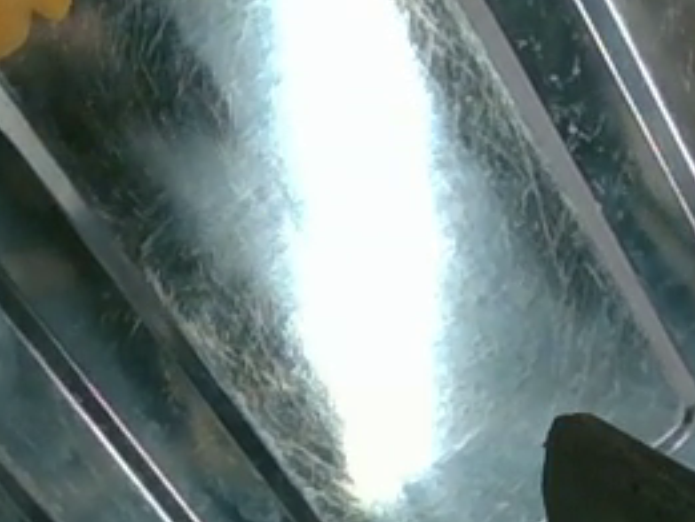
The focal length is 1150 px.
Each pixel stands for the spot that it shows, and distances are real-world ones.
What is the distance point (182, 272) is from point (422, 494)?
2.92 inches

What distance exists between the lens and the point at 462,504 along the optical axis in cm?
25.7

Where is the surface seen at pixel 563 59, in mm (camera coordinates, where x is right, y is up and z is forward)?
(42, 40, 237)

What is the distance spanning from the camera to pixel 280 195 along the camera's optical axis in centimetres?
22.7

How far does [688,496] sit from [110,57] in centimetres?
13.7

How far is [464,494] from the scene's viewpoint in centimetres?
25.6

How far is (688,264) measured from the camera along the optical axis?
0.26 m

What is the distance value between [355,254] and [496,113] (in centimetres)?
4.0

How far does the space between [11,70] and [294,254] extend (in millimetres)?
66

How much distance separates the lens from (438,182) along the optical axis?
236 mm

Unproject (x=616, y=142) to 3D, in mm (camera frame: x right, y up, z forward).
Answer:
(54, 24, 245)

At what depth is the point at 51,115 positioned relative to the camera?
21.0cm

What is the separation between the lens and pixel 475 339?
24.7cm

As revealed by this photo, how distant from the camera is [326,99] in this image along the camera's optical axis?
224 mm

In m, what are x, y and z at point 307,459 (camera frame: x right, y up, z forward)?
(-0.009, -0.042, 0.243)

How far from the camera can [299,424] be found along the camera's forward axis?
0.24m

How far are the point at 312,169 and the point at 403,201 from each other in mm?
20
